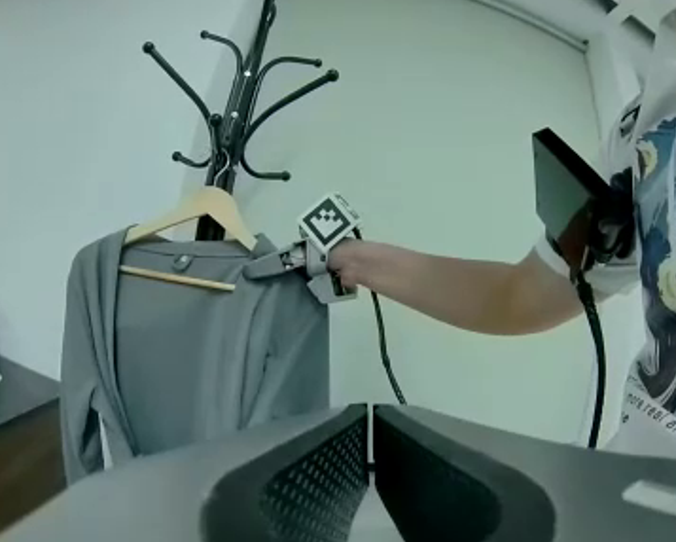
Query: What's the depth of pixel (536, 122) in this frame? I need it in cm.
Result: 85.7 centimetres
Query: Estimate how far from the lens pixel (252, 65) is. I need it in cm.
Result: 47.7 centimetres
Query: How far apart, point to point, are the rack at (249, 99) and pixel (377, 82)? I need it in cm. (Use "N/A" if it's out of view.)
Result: 56.6 centimetres
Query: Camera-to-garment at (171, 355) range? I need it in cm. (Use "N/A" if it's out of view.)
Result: 41.0 centimetres
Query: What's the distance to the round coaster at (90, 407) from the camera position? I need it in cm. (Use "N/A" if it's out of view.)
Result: N/A
